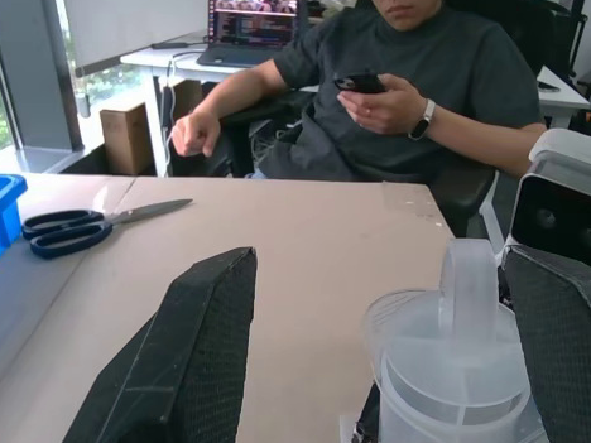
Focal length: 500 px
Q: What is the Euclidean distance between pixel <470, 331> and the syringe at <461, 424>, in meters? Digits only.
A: 0.024
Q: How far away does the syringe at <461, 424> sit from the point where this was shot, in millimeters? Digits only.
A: 122
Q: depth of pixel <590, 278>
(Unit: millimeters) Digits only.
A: 73
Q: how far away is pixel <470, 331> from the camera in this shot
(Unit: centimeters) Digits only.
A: 12.8
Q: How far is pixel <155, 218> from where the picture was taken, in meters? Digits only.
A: 0.575
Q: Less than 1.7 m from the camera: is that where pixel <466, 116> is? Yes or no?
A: yes
